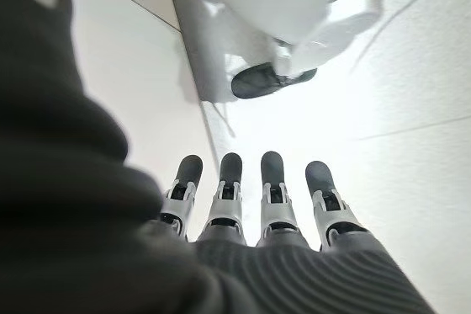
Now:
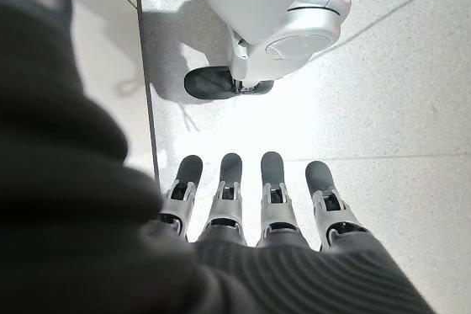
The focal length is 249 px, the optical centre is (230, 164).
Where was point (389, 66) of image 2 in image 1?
[446, 19]
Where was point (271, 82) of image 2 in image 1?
[315, 69]
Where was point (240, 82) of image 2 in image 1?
[284, 76]
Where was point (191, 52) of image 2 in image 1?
[233, 58]
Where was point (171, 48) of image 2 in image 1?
[214, 57]
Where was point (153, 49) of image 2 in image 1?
[198, 62]
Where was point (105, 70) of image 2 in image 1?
[168, 97]
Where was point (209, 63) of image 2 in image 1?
[251, 64]
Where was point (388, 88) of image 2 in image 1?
[449, 44]
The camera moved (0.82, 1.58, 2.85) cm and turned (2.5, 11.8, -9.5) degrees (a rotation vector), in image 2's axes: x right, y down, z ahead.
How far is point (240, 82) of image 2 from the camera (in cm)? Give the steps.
Match in image 1: (284, 76)
Lens distortion: small
Corrected for the turn = (284, 76) rotated by (-2.5, -11.8, 9.5) degrees = (244, 96)
Parallax in y = 96 - 82 = 14 px
Pixels from centre = 96 - 164 = -68 px
Depth = (focal length · move down - pixels from centre · move ahead) / parallax = (249 · 1.58 - (-68) · 2.85) / 14 = (393.42 - (-193.8)) / 14 = 587.22 / 14 = 41.9 cm
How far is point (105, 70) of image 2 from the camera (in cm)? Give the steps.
Match in image 1: (168, 97)
Lens distortion: small
Corrected for the turn = (168, 97) rotated by (-2.5, -11.8, 9.5) degrees = (123, 90)
Parallax in y = 90 - 70 = 20 px
Pixels from centre = 90 - 164 = -74 px
Depth = (focal length · move down - pixels from centre · move ahead) / parallax = (249 · 1.58 - (-74) · 2.85) / 20 = (393.42 - (-210.9)) / 20 = 604.32 / 20 = 30.2 cm
